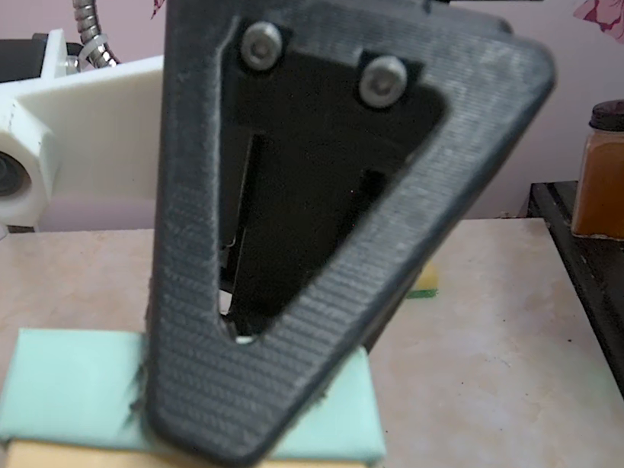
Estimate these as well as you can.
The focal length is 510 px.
What distance separates pixel (491,436) from the camera (cm)?

approximately 35.7cm

Distance between pixel (584,251) and pixel (491,436) please
In cm, please.

approximately 26.2cm

Now find how far pixel (507,444) is from pixel (456,17). In cm, please.

approximately 31.5cm

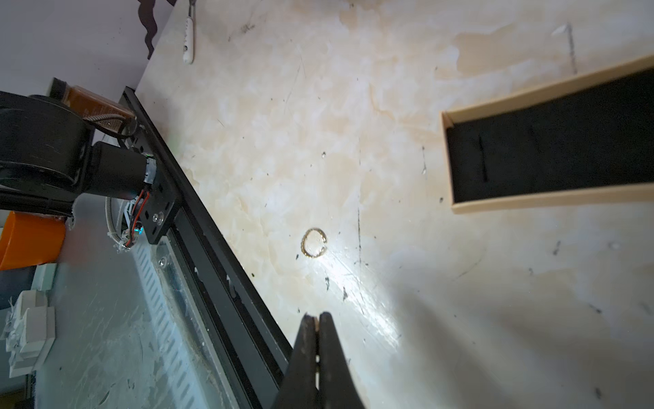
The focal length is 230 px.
What distance separates pixel (150,22) from the camera (cm)?

approximately 47.7cm

Distance between pixel (554,140) and pixel (150,22) please
In cm, please.

approximately 67.1cm

Now find how far pixel (180,386) is from pixel (529,72). In cm, please.

approximately 34.1cm

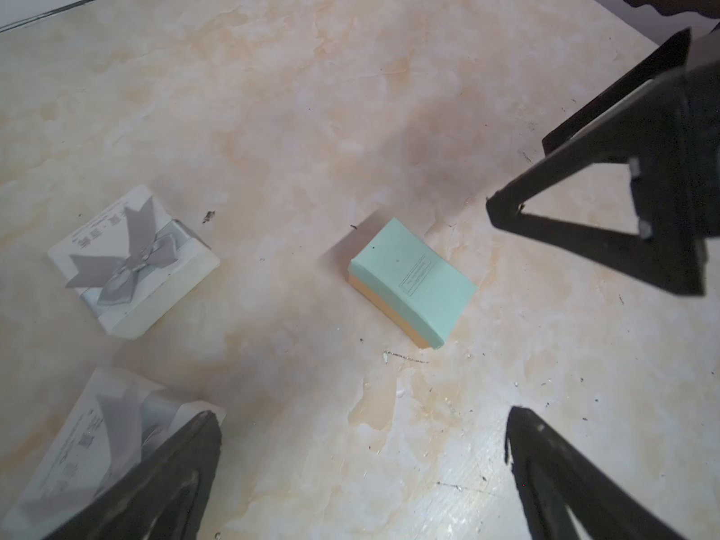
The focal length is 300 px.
What distance separates pixel (678,478) from the camera (cm)?

approximately 22.4cm

Distance between pixel (700,232) and pixel (497,249) please
In cm, please.

approximately 17.7cm

Now find how far pixel (678,478) is from pixel (483,448). In cm, please.

approximately 14.6cm

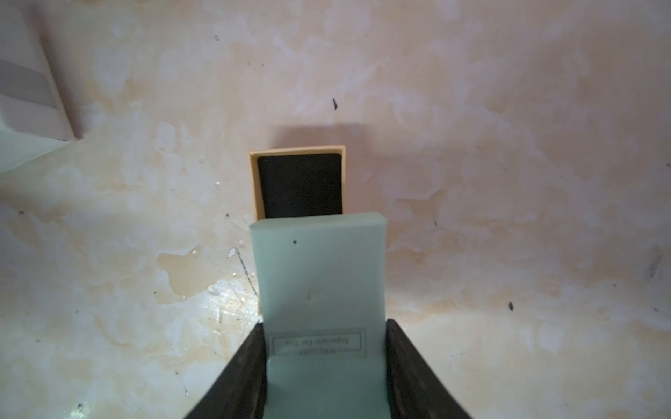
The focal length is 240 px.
What distance separates pixel (391,62) from the camera (cm)?

approximately 13.5cm

Distance between pixel (305,276) and pixel (219,192) please
In cm, please.

approximately 8.9cm

Now find how far pixel (391,62) is from pixel (458,372). In cm, please.

approximately 17.3cm

